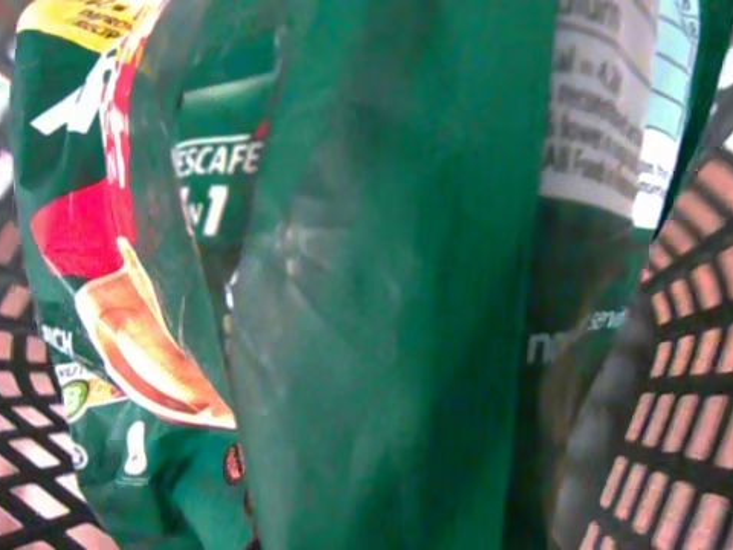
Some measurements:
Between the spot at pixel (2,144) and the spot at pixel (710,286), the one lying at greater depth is the spot at pixel (2,144).
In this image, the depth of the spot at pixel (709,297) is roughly 20.7 cm.
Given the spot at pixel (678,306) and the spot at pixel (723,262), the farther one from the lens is the spot at pixel (678,306).
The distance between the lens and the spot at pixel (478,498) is 5.9 cm.
